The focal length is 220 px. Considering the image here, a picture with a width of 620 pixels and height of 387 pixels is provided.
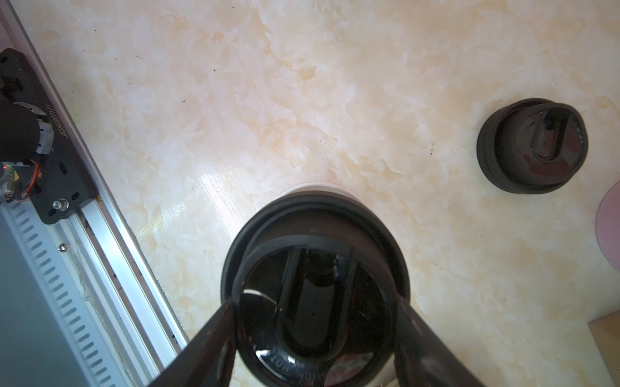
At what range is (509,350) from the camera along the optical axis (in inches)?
9.35

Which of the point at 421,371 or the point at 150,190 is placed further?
the point at 150,190

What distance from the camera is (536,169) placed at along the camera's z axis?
8.12 inches

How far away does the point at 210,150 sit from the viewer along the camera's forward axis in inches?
9.99

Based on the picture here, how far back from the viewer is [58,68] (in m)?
0.265

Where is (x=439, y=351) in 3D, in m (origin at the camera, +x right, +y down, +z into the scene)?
(0.040, 0.048, 0.067)

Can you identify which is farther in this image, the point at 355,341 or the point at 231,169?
the point at 231,169

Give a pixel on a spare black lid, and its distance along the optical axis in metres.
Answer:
(532, 146), 0.206 metres

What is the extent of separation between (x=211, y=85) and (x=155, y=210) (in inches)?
6.04

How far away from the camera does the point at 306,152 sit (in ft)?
0.813

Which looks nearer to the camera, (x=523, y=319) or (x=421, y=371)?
(x=421, y=371)

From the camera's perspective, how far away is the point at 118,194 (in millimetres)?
261

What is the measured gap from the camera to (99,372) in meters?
0.260

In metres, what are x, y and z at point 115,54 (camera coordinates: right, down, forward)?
(-0.237, -0.148, 0.261)

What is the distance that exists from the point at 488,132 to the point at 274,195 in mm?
234

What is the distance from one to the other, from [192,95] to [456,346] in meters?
0.401

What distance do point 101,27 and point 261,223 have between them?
1.130 feet

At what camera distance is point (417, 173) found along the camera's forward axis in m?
0.242
